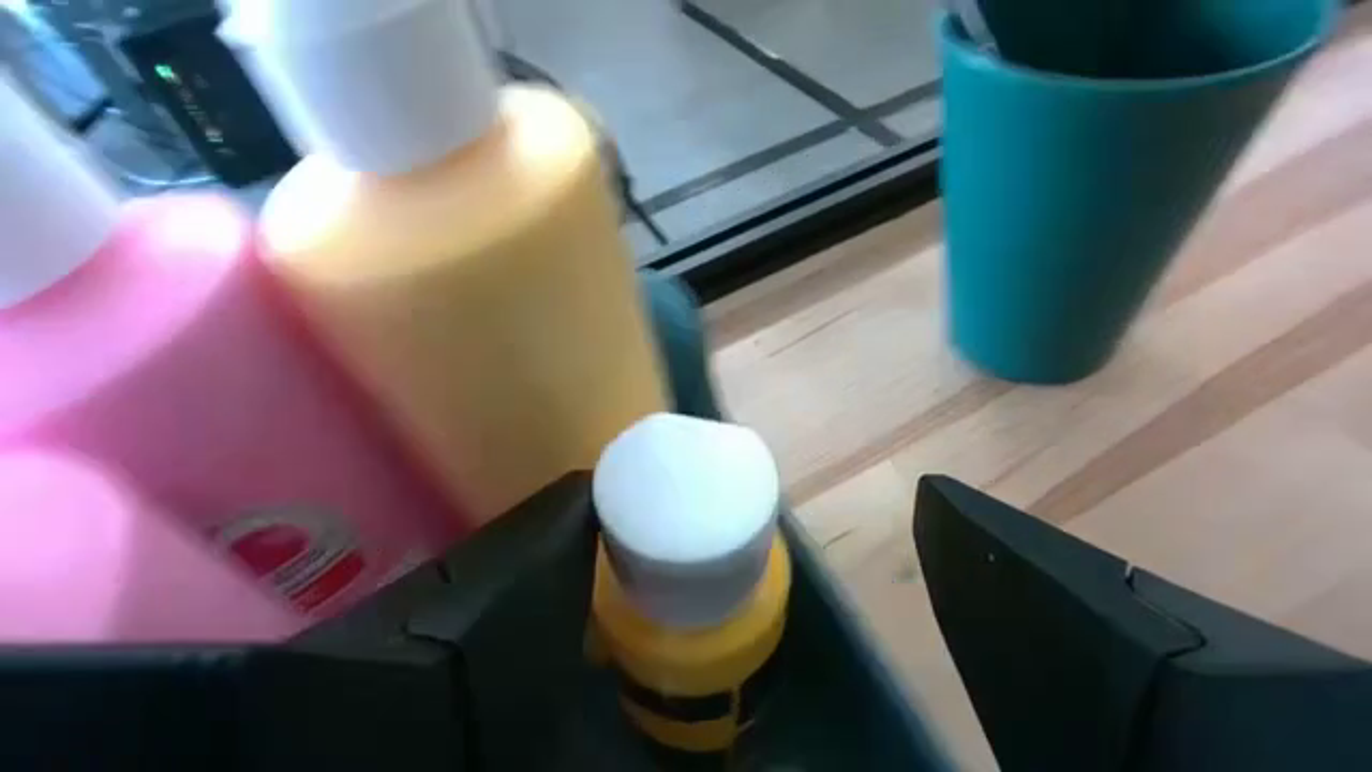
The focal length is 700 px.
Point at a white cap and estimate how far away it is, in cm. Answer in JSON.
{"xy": [689, 481], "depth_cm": 9.7}
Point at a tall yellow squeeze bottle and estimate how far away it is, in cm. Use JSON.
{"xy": [444, 254], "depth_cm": 8.4}
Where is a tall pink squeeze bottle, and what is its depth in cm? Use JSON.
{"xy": [168, 376], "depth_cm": 8.2}
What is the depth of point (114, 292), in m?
0.081
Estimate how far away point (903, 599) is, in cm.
18.7
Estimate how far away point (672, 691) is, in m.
0.109
